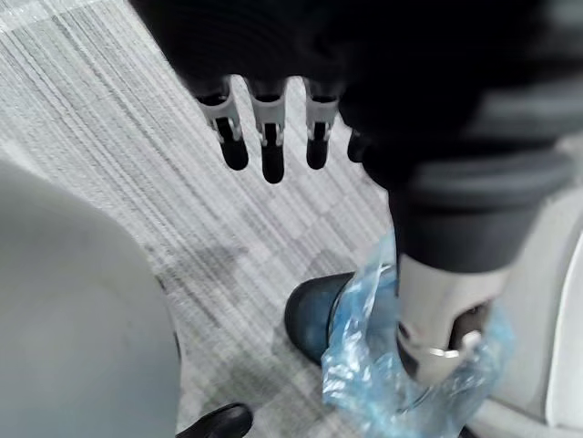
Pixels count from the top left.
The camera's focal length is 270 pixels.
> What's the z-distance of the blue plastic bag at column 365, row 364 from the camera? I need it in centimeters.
30.7 cm
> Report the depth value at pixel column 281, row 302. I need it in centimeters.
60.3 cm
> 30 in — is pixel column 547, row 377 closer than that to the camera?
yes
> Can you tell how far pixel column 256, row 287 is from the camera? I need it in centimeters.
58.7 cm
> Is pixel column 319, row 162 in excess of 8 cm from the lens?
yes
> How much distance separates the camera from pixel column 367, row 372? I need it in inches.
12.0 in
